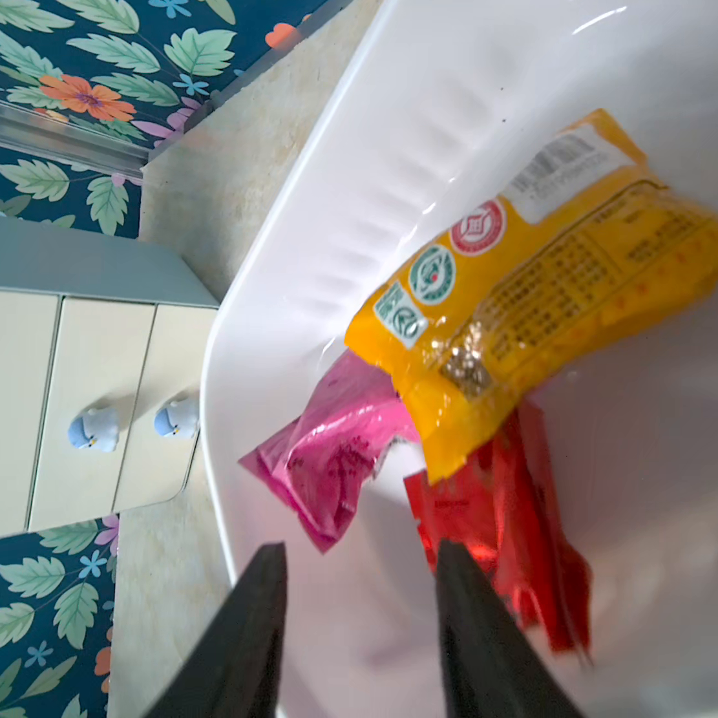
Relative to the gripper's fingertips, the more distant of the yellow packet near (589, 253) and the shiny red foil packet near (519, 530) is the yellow packet.
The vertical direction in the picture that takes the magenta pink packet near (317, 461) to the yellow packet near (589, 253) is up.
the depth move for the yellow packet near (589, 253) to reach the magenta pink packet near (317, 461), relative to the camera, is farther
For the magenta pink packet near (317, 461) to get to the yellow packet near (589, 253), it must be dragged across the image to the right.
